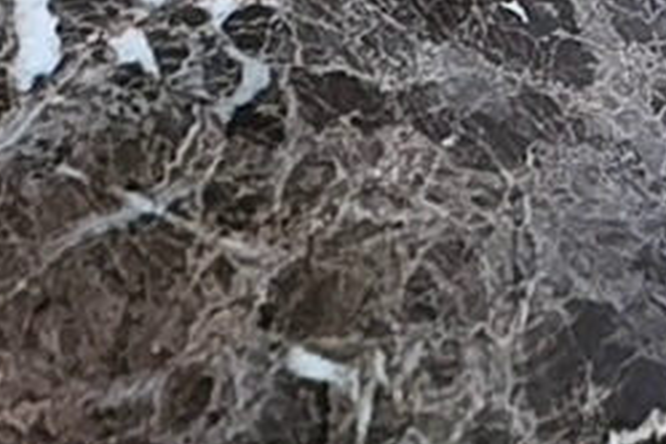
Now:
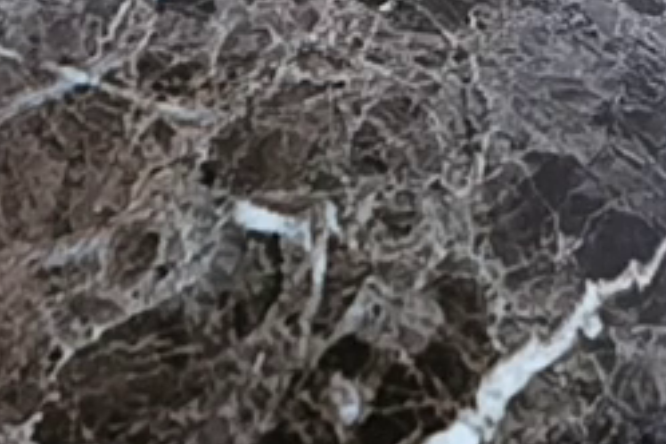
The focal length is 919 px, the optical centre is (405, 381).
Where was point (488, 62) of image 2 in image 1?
[540, 204]
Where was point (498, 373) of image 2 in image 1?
out of view
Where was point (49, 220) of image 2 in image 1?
[106, 359]
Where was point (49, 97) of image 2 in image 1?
[113, 225]
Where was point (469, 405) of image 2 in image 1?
out of view
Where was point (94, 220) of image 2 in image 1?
[151, 361]
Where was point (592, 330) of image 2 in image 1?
out of view
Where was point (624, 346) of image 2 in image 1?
out of view
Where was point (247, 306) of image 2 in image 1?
out of view
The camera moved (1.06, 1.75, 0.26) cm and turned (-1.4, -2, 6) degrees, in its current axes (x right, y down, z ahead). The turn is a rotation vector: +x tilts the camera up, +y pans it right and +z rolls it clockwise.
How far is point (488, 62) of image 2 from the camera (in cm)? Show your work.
In image 1: (540, 204)
Lens distortion: too large to triangulate
Estimated depth ≈ 14.8 cm
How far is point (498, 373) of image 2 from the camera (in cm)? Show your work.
In image 1: out of view, so can't triangulate
Estimated depth ≈ 13.6 cm
